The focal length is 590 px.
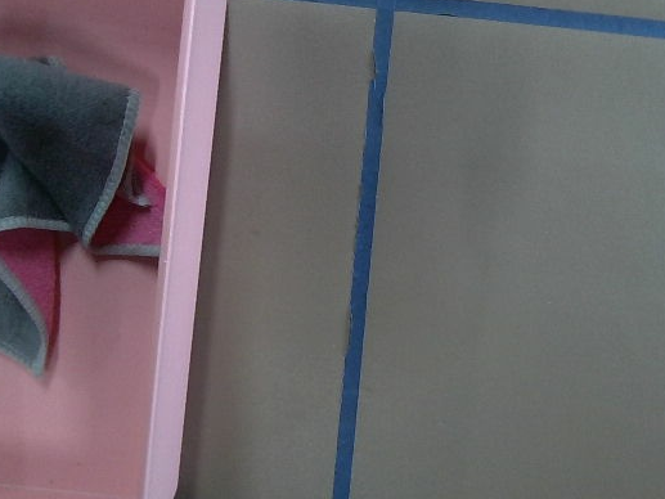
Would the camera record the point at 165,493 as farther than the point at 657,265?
No

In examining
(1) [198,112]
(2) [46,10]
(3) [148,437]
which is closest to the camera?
(3) [148,437]

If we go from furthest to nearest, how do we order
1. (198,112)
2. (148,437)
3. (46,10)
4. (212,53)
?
(46,10) > (212,53) > (198,112) > (148,437)

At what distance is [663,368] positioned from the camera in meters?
0.352

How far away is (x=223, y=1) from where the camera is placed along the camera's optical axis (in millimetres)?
325

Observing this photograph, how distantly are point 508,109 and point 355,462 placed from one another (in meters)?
0.228

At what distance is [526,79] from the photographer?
34.3cm

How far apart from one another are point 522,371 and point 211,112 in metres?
0.234

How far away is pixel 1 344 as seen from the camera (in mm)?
345

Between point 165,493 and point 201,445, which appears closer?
point 165,493

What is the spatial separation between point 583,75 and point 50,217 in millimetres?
310

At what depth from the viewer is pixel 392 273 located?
1.147 feet

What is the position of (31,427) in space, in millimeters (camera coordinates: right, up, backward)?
(-175, -104, -352)

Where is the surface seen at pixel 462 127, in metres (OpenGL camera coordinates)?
(0.076, 0.071, -0.345)

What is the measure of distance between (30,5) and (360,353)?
10.69 inches

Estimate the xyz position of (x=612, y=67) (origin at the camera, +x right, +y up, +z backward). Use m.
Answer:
(0.165, 0.107, -0.343)

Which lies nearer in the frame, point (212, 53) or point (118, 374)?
point (212, 53)

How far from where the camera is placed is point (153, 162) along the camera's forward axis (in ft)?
1.133

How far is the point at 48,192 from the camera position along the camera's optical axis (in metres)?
0.321

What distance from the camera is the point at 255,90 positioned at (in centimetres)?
34.3

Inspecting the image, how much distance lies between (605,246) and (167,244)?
25.1 cm

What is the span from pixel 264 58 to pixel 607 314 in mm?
252

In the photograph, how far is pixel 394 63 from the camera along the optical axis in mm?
343
